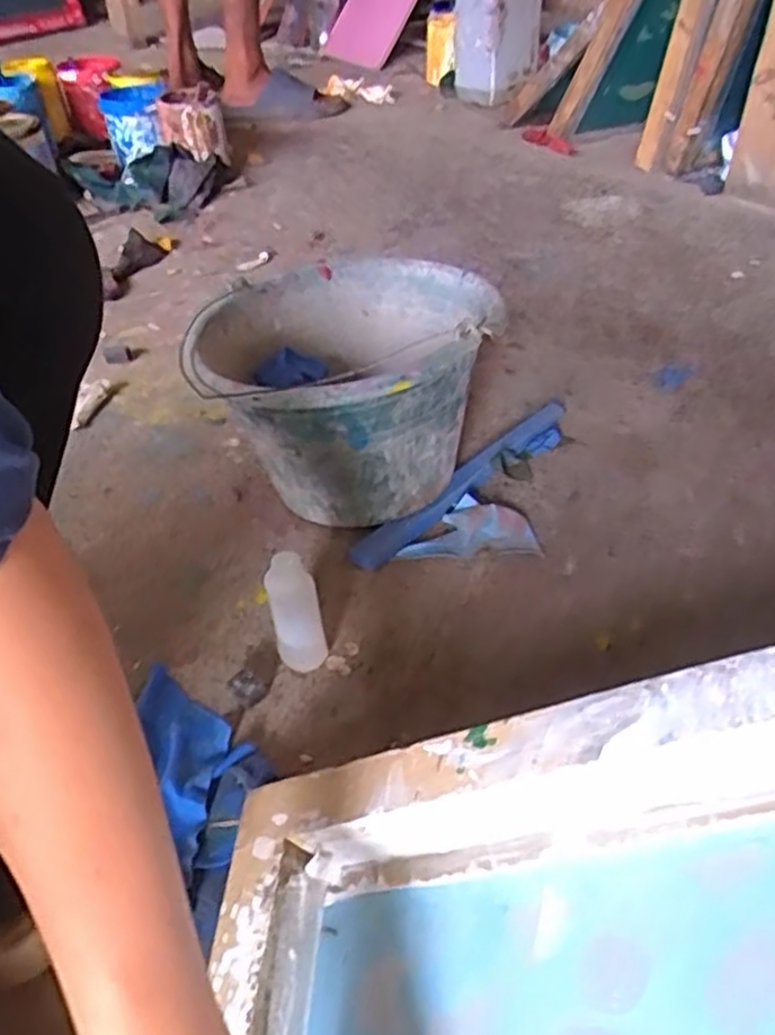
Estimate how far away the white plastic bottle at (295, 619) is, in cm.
51.8
